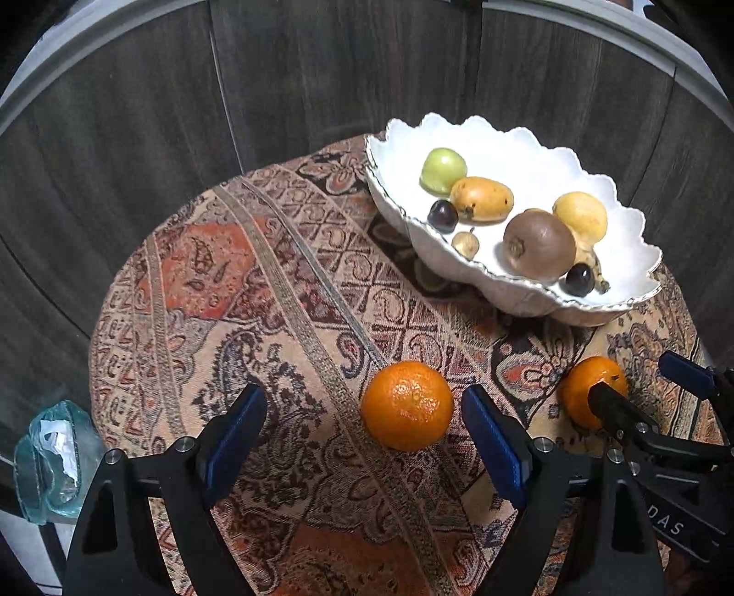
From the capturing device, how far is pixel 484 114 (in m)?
0.408

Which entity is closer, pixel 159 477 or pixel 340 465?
pixel 159 477

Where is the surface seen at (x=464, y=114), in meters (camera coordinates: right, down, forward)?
(0.204, -0.402, 0.448)

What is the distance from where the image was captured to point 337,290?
0.656 ft

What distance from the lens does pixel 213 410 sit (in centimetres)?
14.5

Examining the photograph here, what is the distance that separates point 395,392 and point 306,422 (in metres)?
0.056

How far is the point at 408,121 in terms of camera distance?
43.2 centimetres

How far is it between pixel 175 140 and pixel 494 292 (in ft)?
1.279

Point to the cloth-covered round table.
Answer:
[257,294]

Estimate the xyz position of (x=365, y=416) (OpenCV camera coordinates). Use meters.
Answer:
(0.001, 0.050, 0.127)

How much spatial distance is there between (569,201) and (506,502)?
248mm

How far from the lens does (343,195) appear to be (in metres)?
0.269

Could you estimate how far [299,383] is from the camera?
0.521 ft

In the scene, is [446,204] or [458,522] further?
[446,204]

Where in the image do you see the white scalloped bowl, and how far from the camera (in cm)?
(514, 294), 12.9 cm

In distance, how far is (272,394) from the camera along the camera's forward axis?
15.4cm

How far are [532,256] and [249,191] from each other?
0.949 ft

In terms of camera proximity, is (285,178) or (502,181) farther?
(285,178)

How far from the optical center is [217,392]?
0.500ft
